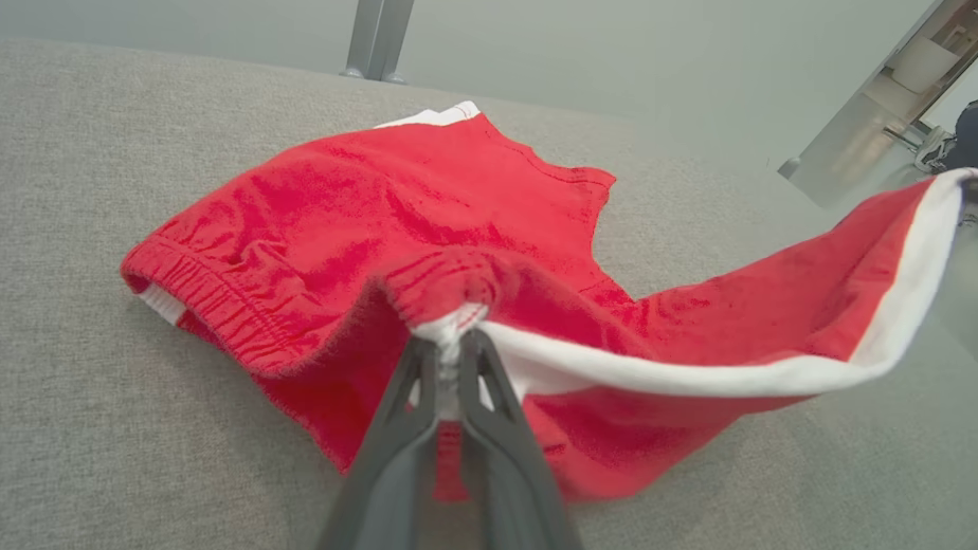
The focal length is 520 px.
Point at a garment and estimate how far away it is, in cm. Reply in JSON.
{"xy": [410, 228], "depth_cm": 29.7}
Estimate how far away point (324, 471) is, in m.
0.201
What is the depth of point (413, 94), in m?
0.452
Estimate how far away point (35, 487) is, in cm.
16.6
